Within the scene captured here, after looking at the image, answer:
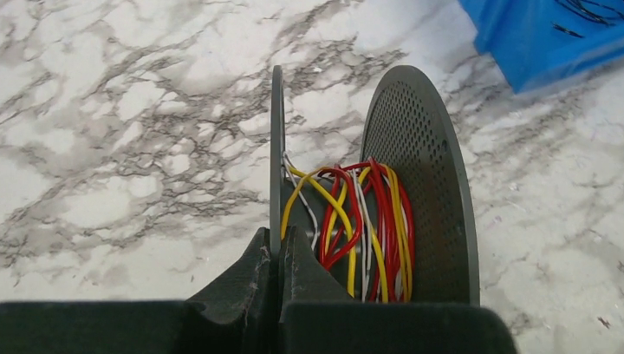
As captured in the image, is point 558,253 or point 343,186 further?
point 558,253

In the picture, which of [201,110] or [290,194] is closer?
[290,194]

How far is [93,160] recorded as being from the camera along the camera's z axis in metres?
0.398

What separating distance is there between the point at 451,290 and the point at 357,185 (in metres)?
0.060

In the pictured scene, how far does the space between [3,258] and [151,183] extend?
17.8 centimetres

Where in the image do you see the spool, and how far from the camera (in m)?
[419, 193], 0.159 m

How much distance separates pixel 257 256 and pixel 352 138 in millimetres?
269

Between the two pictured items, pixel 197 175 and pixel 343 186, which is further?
pixel 197 175

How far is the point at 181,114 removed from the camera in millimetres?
399

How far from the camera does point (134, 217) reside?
1.221 ft

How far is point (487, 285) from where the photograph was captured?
0.310m

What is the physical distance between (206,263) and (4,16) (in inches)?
17.44

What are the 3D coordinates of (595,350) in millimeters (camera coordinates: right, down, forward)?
(217, 133, 286)

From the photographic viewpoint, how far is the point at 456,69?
0.369 m

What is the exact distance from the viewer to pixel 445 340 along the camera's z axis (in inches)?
1.25

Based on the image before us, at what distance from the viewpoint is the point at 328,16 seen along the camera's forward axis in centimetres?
40.8

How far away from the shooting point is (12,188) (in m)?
0.403

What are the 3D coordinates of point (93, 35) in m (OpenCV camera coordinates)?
(-0.267, -0.173, 0.451)
